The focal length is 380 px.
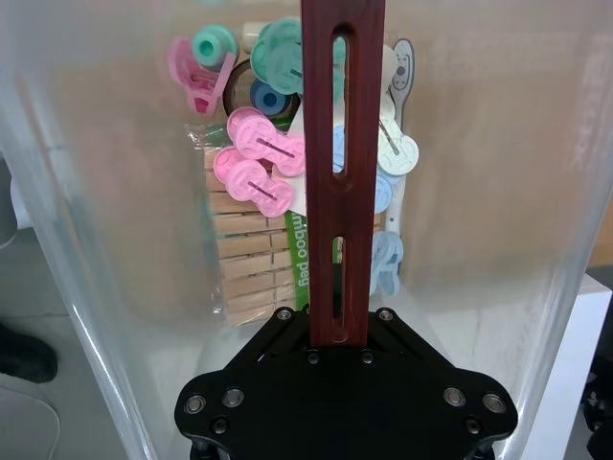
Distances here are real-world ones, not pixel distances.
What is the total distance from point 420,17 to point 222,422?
12.36 inches

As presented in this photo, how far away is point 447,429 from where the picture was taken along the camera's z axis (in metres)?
0.101

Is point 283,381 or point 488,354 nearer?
point 283,381

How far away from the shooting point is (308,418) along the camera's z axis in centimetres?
10.4

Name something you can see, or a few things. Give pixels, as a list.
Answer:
- clips (247,180)
- handle (343,145)

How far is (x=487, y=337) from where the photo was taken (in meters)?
0.414

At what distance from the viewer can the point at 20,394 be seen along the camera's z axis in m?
1.030

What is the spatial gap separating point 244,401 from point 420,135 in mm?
292

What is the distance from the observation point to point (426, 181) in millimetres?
360

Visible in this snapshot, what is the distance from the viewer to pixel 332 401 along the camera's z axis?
109 millimetres

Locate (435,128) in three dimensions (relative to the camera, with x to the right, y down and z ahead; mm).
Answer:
(118, -91, 338)

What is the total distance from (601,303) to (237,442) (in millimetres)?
458

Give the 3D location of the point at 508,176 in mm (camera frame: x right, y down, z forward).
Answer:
(197, -52, 362)

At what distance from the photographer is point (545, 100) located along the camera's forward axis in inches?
13.02

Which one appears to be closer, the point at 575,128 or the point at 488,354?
the point at 575,128

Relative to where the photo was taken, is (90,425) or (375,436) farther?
(90,425)

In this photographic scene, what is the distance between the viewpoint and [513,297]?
41.0 centimetres
